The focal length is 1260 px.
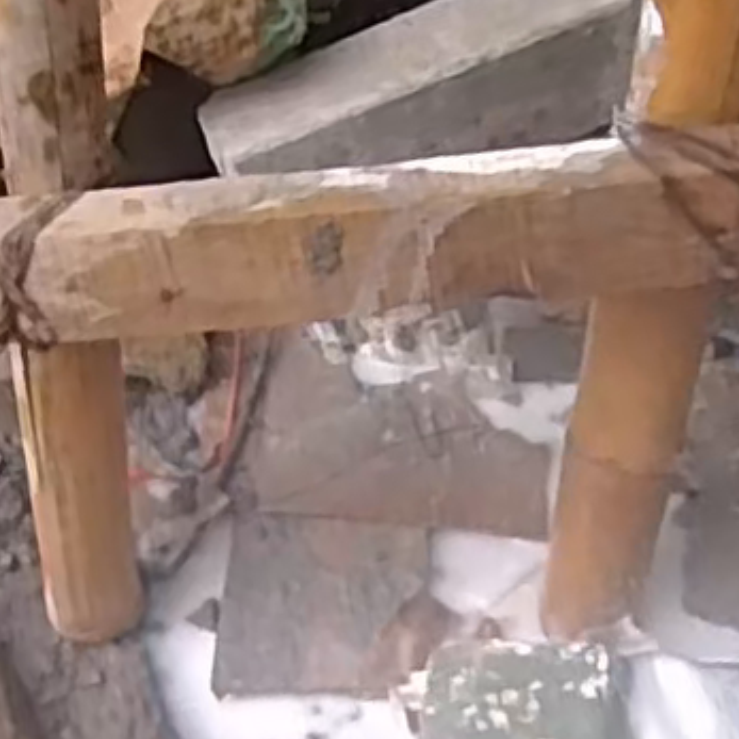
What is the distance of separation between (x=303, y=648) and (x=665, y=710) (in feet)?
0.703

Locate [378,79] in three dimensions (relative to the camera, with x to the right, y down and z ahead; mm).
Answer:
(5, -189, 822)

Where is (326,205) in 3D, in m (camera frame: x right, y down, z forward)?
(-0.018, -0.067, 0.510)

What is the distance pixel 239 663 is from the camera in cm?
72.3

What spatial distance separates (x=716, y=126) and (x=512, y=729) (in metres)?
0.295

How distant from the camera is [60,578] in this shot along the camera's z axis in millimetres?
692

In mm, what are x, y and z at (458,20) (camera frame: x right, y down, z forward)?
(59, -233, 840)

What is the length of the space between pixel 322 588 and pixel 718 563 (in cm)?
23.9

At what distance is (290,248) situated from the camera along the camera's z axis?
1.684 feet

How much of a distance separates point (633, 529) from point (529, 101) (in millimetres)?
343

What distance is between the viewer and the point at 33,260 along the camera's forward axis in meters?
0.523

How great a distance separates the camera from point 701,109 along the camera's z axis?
0.516 meters

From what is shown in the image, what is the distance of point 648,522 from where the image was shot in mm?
651

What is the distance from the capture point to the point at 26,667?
0.730 metres

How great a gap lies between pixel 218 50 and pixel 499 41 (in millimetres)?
181

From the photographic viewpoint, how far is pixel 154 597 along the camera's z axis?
760mm

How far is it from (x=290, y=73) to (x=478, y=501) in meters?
0.318

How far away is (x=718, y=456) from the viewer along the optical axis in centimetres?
80.2
